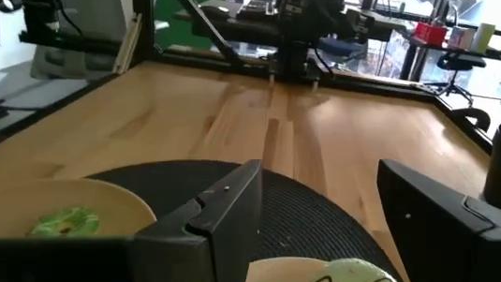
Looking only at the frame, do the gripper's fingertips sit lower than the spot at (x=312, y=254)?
no
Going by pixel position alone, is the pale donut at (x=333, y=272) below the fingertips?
yes
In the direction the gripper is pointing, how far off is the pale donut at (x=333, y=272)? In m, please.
0.067 m
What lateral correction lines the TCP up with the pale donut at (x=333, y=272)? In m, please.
right: 0.016 m
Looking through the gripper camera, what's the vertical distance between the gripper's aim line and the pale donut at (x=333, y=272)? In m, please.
down: 0.120 m
